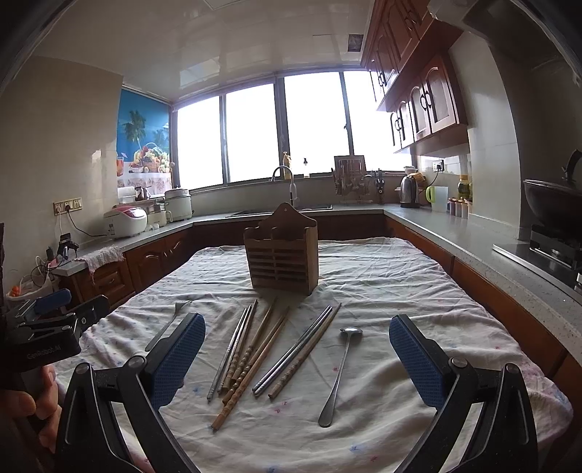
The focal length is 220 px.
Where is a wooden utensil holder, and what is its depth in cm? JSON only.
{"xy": [282, 247], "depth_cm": 45.3}
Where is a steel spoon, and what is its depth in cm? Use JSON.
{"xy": [326, 416], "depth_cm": 18.0}
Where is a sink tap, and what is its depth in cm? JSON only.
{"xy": [294, 197], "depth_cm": 189.1}
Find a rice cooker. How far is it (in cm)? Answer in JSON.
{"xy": [124, 221], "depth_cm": 117.9}
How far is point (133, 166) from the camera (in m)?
1.64
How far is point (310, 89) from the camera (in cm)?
191.5
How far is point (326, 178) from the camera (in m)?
1.94
